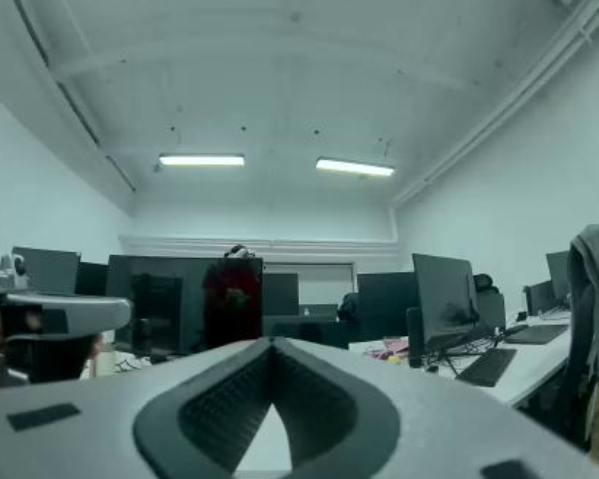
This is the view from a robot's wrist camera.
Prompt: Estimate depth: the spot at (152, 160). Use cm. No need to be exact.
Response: 327 cm

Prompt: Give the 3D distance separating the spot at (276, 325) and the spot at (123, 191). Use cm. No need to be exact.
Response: 428 cm

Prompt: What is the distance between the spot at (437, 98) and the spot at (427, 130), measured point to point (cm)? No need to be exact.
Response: 60 cm

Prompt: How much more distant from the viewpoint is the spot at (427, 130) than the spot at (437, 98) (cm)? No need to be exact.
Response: 56 cm

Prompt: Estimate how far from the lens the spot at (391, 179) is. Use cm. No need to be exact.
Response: 412 cm

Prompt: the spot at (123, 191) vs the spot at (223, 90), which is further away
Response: the spot at (123, 191)

